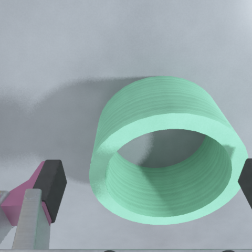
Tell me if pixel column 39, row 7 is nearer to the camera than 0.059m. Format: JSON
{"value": false}
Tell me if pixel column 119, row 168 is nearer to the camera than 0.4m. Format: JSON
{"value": true}
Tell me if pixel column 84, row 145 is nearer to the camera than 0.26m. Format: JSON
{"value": true}
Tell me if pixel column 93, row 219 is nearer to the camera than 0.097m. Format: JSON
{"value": false}
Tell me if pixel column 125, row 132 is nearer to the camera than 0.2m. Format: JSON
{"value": true}
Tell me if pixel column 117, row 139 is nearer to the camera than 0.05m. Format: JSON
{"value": false}
